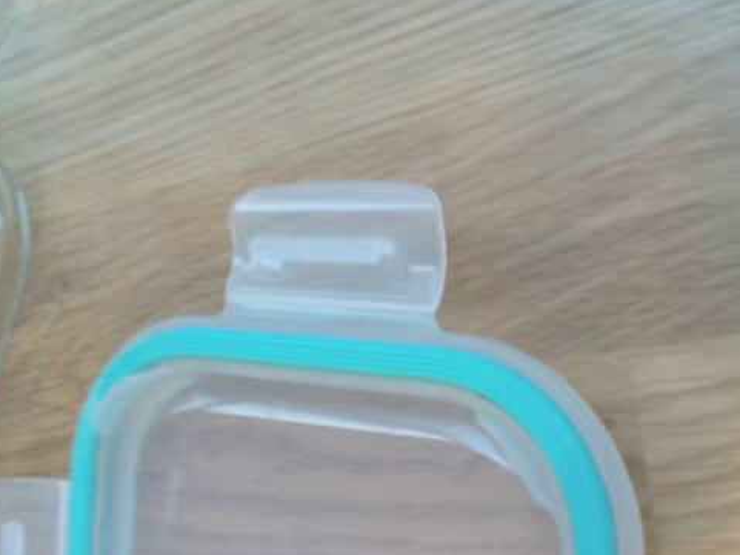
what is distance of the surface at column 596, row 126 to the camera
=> 168 mm.
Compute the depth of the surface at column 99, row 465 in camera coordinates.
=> 211 mm.
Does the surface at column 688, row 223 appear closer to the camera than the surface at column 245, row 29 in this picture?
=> Yes.
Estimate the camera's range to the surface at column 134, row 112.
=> 216 mm.
